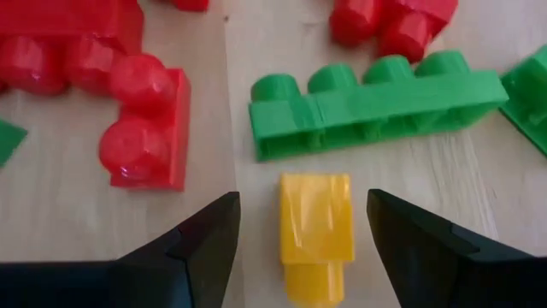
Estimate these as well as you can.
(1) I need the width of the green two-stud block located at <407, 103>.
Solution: Around 40mm
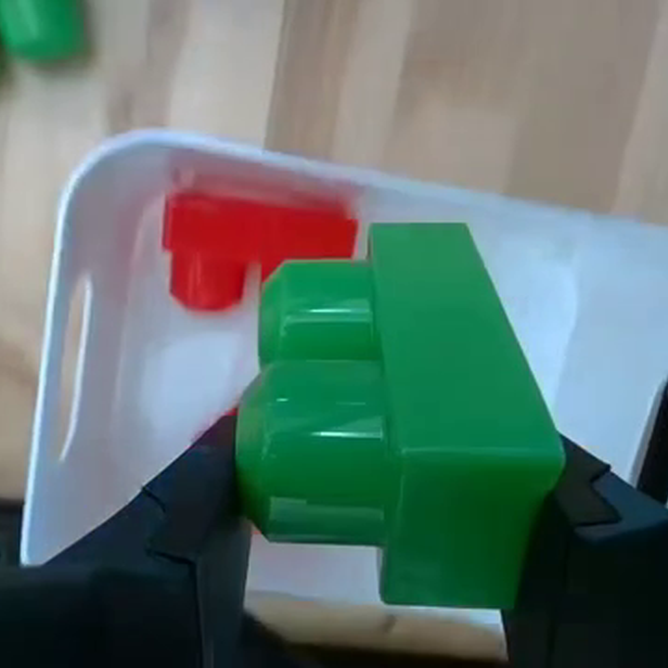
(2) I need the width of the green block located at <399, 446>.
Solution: Around 39mm
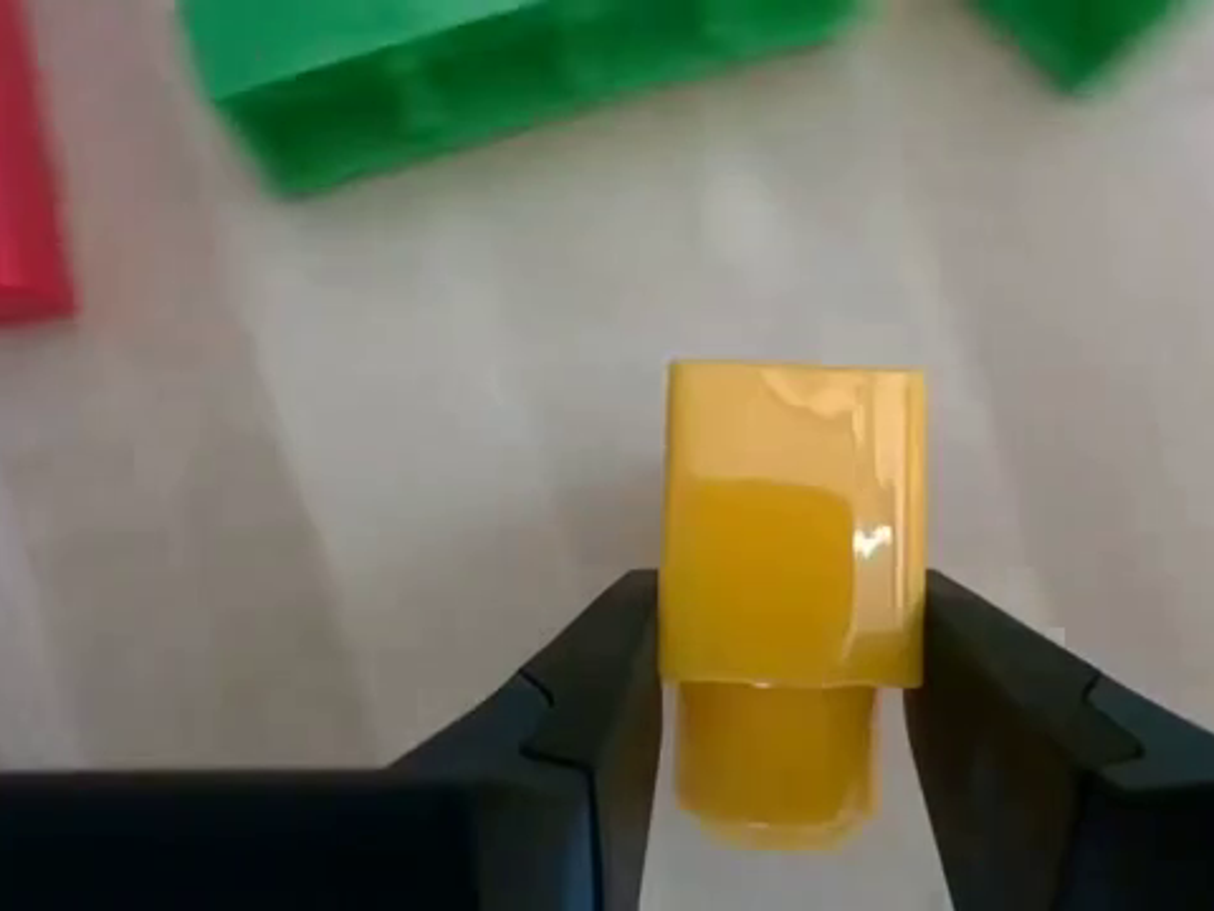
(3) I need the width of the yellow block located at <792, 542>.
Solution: Around 29mm
